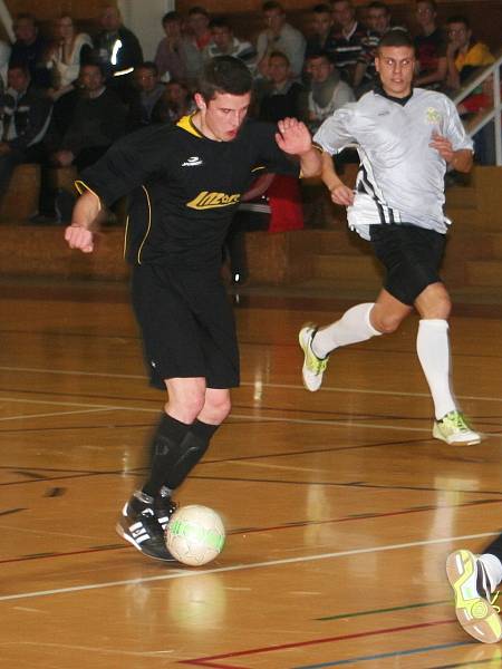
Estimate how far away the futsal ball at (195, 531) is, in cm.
636.7
